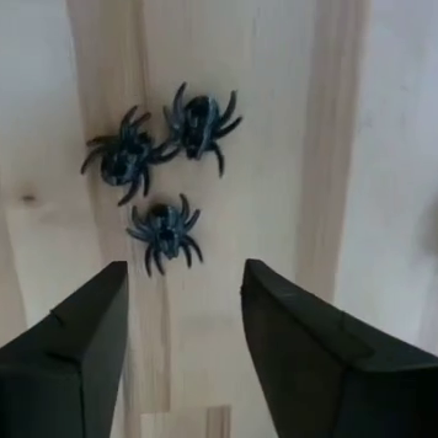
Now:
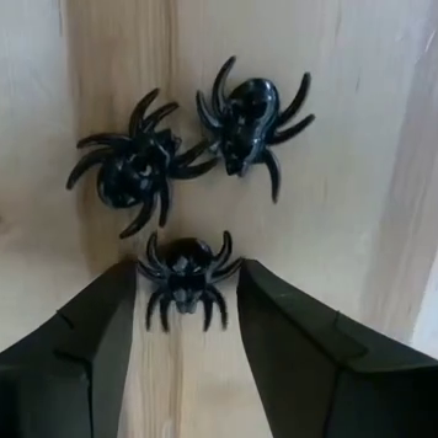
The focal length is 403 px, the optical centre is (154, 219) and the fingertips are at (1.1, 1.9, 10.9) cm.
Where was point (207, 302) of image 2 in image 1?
[184, 246]
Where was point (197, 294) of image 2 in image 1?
[176, 242]
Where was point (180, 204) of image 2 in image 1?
[156, 180]
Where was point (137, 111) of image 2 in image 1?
[124, 121]
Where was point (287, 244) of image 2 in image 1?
[234, 205]
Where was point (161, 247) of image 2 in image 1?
[146, 212]
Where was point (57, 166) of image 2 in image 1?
[73, 159]
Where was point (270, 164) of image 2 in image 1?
[216, 151]
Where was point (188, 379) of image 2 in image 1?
[175, 312]
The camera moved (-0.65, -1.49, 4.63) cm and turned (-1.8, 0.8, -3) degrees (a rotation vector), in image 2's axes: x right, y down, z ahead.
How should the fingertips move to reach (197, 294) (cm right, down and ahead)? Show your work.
In image 1: (176, 242)
Lens distortion: small
Without the rotation = (176, 242) rotated by (1.8, -0.8, 3) degrees = (169, 230)
Shift in y = 230 - 294 = -64 px
Pixels from centre = 230 - 219 = 11 px
Depth = (focal length × move down - pixels from centre × move ahead) / shift = (403 × (-1.49) - 11 × 4.63) / (-64) = (-600.47 - 50.93) / (-64) = -651.4 / (-64) = 10.2 cm
Right of the camera = (x - centre x) × depth / focal length = (197 - 154) × 10.2 / 403 = 1.1 cm
Down from the camera = (y - centre y) × depth / focal length = (294 - 219) × 10.2 / 403 = 1.9 cm
From the fingertips = (right, down, depth) - fingertips = (1.1, 1.9, 10.2) - (1.1, 1.9, 10.9) = (0.0, 0.0, -0.7) cm
Would closing now pinch that exact spot? yes
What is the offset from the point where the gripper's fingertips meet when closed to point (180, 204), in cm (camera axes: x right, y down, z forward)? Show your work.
In image 1: (156, 180)
Lens distortion: small
Without the rotation = (156, 180) rotated by (1.8, -0.8, 3) degrees = (153, 167)
Shift in y = 167 - 204 = -37 px
Pixels from centre = 167 - 219 = -52 px
Depth = (focal length × move down - pixels from centre × move ahead) / shift = (403 × (-1.49) - (-52) × 4.63) / (-37) = (-600.47 - (-240.76)) / (-37) = -359.71 / (-37) = 9.7 cm
Right of the camera = (x - centre x) × depth / focal length = (180 - 154) × 9.7 / 403 = 0.6 cm
Down from the camera = (y - centre y) × depth / focal length = (204 - 219) × 9.7 / 403 = -0.4 cm
From the fingertips = (right, down, depth) - fingertips = (0.6, -0.4, 9.7) - (1.1, 1.9, 10.9) = (-0.5, -2.3, -1.2) cm
Would closing now pinch that exact spot? no
